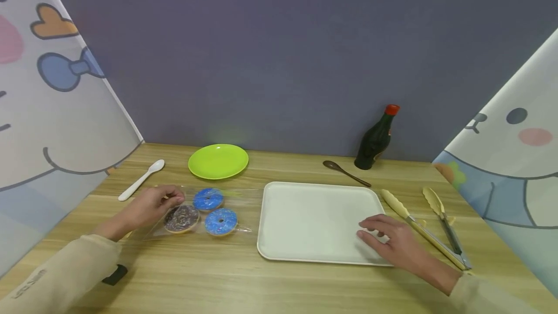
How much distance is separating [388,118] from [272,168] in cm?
35.7

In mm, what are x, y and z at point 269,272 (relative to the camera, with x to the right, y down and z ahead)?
(-22, 240, 370)

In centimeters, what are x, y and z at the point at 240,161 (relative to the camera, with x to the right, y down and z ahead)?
(-11.7, 1.6, 57.8)

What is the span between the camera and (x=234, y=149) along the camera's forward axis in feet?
1.937

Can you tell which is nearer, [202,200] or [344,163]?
[202,200]

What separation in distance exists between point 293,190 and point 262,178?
0.333 feet

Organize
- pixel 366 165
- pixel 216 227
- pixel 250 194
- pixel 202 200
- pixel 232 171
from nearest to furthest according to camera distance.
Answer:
pixel 216 227 → pixel 202 200 → pixel 250 194 → pixel 232 171 → pixel 366 165

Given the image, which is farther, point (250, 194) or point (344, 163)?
point (344, 163)

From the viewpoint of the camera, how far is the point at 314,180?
0.564 m

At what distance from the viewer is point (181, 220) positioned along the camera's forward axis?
418 millimetres

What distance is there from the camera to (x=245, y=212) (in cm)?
47.1

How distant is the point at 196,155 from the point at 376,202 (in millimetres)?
514

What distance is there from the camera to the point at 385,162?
0.674 metres

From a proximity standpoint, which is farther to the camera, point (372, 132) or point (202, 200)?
point (372, 132)

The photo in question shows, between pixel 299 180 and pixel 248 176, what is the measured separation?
0.472 feet

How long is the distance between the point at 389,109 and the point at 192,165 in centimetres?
56.2

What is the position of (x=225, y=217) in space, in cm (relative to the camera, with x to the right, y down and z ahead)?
(-12.0, 14.6, 42.9)

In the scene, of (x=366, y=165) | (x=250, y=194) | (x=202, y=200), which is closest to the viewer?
(x=202, y=200)

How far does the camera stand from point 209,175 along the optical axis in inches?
21.48

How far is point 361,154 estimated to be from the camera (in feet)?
2.008

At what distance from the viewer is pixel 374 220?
1.276 ft

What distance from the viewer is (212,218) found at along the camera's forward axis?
424 millimetres

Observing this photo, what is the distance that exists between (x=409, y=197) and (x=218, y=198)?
51.1 cm
